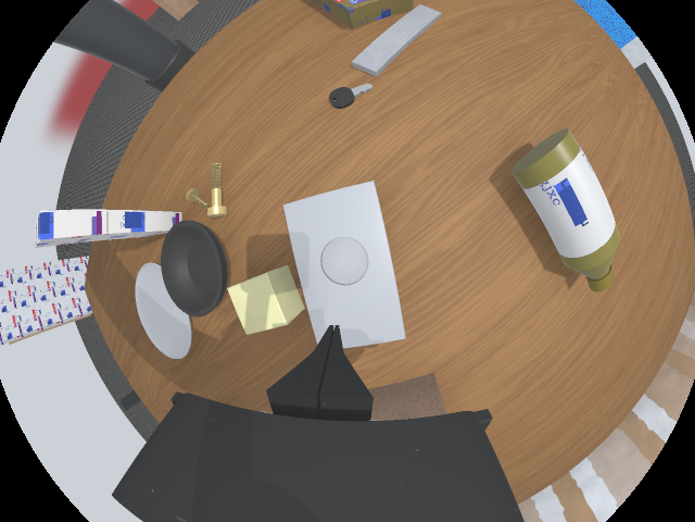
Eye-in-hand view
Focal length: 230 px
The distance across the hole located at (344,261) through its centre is 0.037m.
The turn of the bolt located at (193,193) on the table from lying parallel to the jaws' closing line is 33 deg.
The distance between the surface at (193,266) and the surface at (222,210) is 0.076m.
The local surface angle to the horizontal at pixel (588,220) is 32 deg.
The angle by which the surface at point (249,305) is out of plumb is 90 deg.
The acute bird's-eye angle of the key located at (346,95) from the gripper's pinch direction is 23 deg.
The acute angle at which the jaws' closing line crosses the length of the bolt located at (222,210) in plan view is 85 deg.
